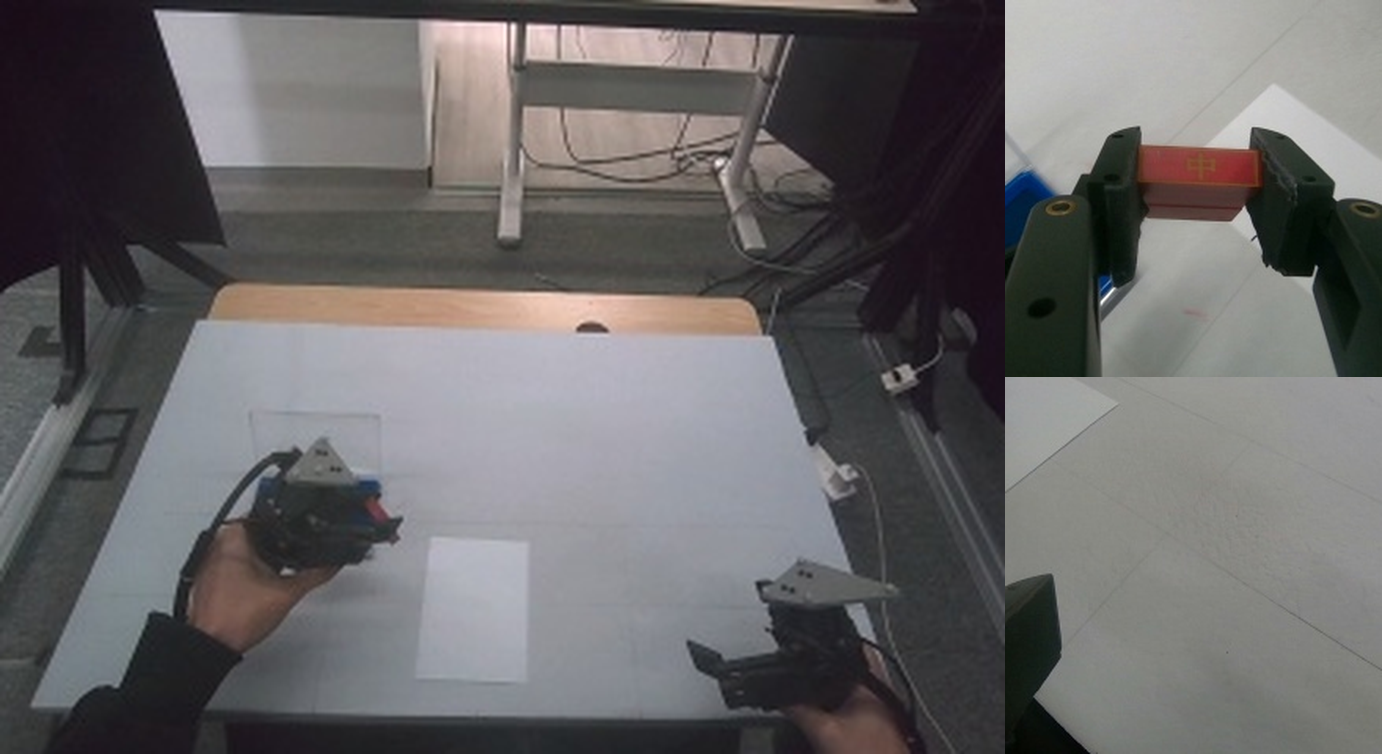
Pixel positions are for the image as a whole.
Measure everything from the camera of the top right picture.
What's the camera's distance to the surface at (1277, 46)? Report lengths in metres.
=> roughly 0.270 metres
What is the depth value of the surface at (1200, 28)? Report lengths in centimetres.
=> roughly 27.0 centimetres
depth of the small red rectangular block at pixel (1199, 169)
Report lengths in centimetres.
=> roughly 10.1 centimetres
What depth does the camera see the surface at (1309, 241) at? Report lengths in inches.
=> roughly 3.5 inches
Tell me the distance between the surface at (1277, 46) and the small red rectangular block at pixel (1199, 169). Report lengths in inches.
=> roughly 8.2 inches
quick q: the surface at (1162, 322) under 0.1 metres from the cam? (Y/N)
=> N
